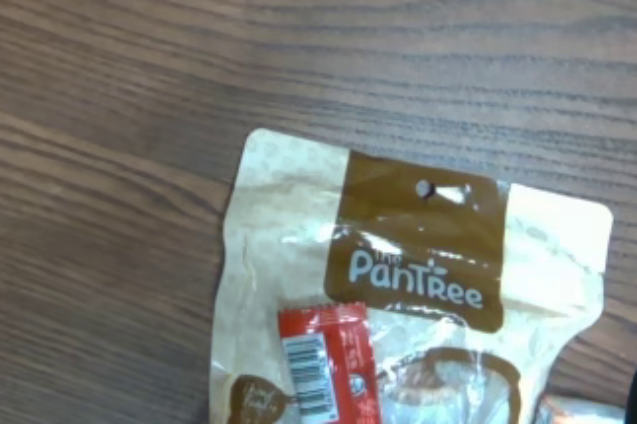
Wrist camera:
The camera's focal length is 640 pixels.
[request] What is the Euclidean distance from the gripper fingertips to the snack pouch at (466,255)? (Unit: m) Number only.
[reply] 0.179
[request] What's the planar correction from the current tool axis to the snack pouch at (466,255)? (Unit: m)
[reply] 0.076 to the right and 0.075 down
